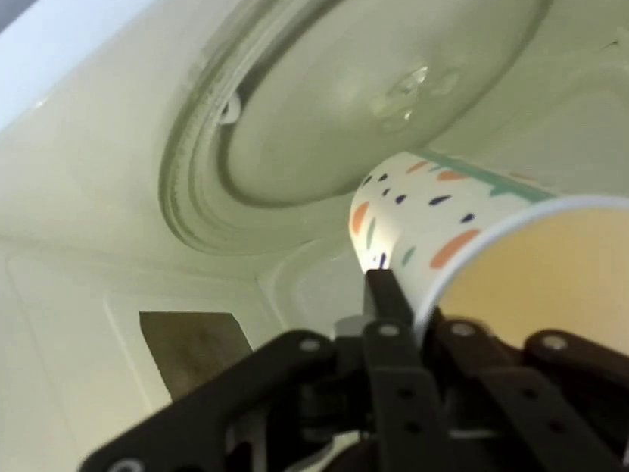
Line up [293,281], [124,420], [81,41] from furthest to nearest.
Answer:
[293,281] > [124,420] > [81,41]

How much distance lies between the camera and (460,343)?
0.123m

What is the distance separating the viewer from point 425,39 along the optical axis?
0.244 metres

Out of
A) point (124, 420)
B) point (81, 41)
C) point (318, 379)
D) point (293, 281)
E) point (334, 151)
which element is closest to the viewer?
point (318, 379)

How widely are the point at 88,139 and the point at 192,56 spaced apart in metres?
0.048

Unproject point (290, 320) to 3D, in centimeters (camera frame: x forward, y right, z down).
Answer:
(43.0, -1.9, 6.5)

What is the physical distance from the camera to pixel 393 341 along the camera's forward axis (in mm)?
122

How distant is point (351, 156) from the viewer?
1.003ft

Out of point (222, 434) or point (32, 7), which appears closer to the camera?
point (222, 434)

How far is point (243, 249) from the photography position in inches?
13.74

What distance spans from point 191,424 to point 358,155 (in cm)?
23.5

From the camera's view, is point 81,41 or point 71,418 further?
point 71,418

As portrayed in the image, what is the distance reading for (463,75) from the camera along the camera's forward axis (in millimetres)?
293

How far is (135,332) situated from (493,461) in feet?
0.645

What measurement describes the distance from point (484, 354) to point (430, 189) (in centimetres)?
7.8

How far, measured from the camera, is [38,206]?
0.689ft

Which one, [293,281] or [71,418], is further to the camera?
[293,281]

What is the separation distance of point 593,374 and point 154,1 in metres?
0.146

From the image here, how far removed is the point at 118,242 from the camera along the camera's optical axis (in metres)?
0.267

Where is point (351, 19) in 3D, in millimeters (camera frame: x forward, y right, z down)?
(205, 13, -79)

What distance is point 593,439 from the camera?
0.086m

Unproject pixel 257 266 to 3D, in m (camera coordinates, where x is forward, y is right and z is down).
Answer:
(0.410, -0.042, 0.023)

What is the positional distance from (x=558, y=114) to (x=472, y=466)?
0.374 m
